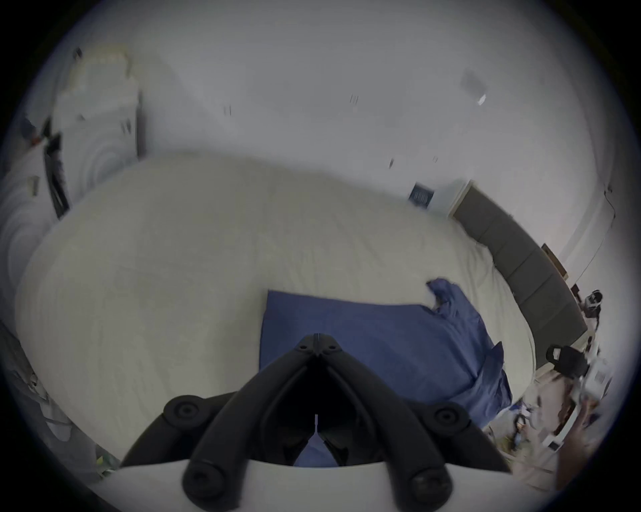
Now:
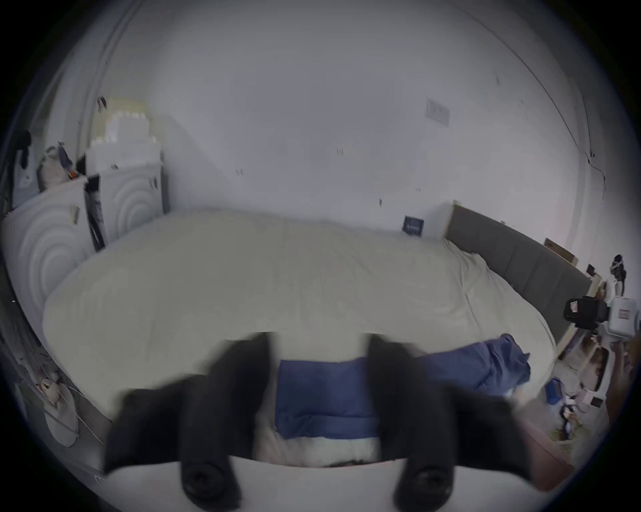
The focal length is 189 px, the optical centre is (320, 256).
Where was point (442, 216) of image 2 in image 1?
[455, 193]
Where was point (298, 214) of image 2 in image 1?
[293, 162]
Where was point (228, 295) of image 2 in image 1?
[186, 292]
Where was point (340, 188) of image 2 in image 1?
[347, 138]
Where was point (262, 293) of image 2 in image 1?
[232, 289]
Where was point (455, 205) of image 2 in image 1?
[471, 186]
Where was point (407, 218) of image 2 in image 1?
[416, 186]
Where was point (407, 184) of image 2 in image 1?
[425, 149]
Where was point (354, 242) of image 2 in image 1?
[357, 209]
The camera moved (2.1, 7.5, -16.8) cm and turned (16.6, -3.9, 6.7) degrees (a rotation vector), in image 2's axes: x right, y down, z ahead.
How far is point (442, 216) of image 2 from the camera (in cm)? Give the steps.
Same point in image 1: (455, 193)
Lens distortion: too large to triangulate
Estimated depth ≈ 129.6 cm
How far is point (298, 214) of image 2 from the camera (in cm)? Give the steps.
Same point in image 1: (293, 162)
Lens distortion: too large to triangulate
Estimated depth ≈ 125.6 cm
